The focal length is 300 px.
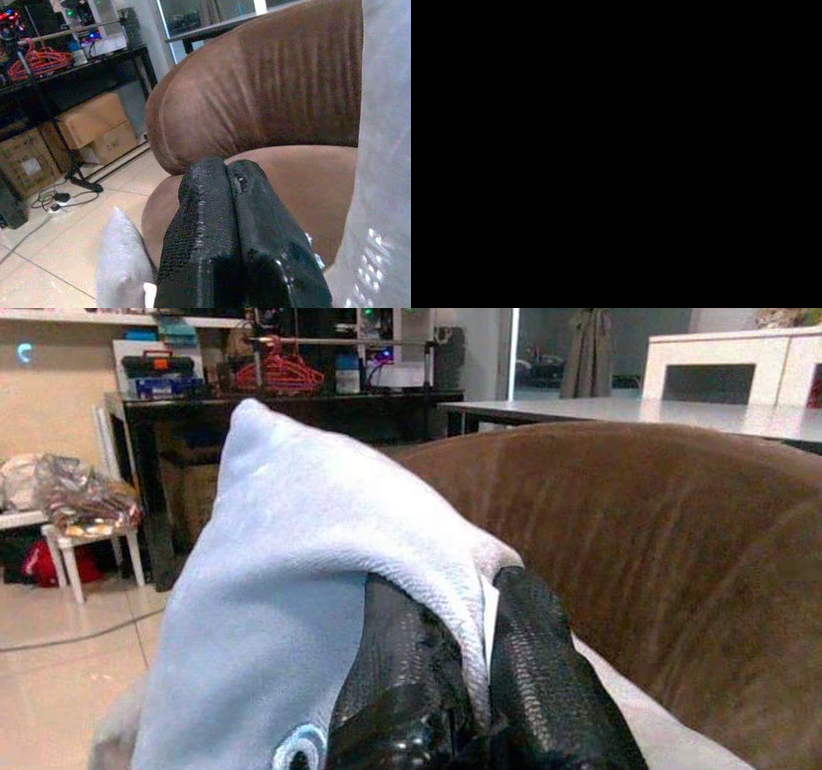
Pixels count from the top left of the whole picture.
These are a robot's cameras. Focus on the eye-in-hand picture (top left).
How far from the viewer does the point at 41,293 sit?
3.779 feet

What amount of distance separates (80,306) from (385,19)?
117.6 centimetres

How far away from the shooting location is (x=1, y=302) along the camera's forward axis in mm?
1166

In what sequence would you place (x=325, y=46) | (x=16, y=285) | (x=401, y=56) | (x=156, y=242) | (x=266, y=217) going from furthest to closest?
(x=16, y=285) → (x=325, y=46) → (x=156, y=242) → (x=401, y=56) → (x=266, y=217)

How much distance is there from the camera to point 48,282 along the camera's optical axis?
3.940 ft

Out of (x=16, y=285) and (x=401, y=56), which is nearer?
(x=401, y=56)

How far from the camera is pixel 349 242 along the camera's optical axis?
1.070 feet

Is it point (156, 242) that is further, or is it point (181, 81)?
point (181, 81)

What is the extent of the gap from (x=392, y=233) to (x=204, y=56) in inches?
28.50

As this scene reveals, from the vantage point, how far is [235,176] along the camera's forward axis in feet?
0.265

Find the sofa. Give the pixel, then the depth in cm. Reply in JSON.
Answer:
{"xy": [273, 99], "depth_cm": 83.8}

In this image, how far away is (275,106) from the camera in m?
0.840

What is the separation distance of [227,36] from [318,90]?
323 mm

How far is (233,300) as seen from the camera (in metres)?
0.060

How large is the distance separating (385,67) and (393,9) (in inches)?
1.73

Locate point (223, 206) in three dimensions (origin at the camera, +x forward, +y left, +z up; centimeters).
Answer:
(6.8, -0.4, -1.2)

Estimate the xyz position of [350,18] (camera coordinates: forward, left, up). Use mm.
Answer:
(720, -349, 327)

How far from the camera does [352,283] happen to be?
12.76 inches
